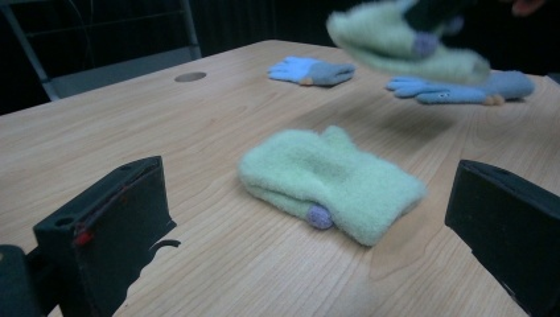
Prompt: Under the rule 'ignore the blue glove located at (308, 71) unless it is the nearer of it and the pale green fuzzy knitted glove located at (305, 171) to the lens', is the blue glove located at (308, 71) ignored?
1) no
2) yes
Response: 2

Prompt: A robot ignoring depth compares the image sizes of the pale green fuzzy knitted glove located at (305, 171) and the blue glove located at (308, 71). Would it overestimate or underestimate the true size of the pale green fuzzy knitted glove located at (305, 171) relative to the blue glove located at (308, 71)?
1) underestimate
2) overestimate
Response: 2

Prompt: If you cropped rows off the top of the photo one at a time, which of the blue glove located at (308, 71) or the pale green fuzzy knitted glove located at (305, 171) would disappear first?
1) the pale green fuzzy knitted glove
2) the blue glove
Response: 2

